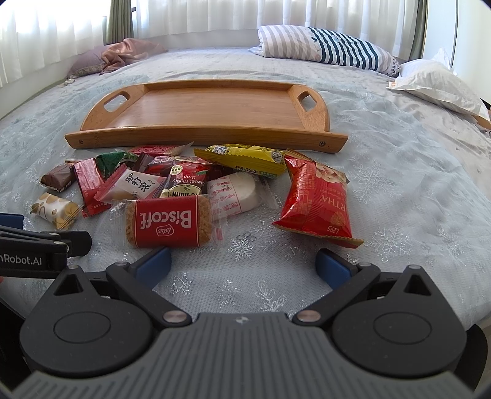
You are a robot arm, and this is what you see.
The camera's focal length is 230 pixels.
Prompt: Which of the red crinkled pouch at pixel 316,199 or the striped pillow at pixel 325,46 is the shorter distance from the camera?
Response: the red crinkled pouch

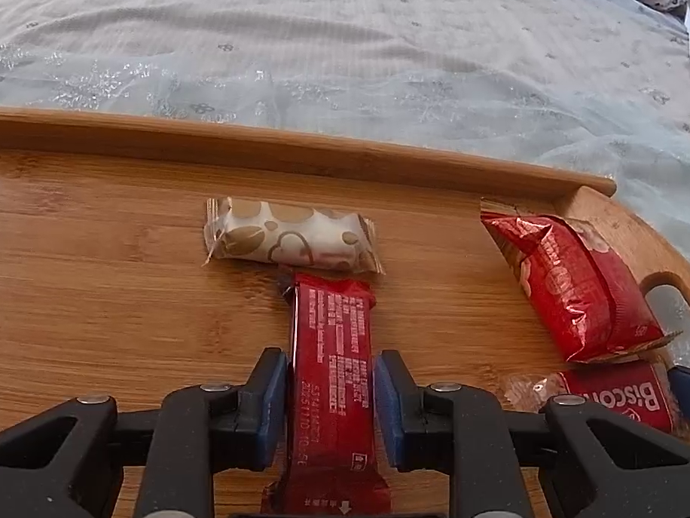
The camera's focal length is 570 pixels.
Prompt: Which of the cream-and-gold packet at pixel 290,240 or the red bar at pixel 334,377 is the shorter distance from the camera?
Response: the red bar

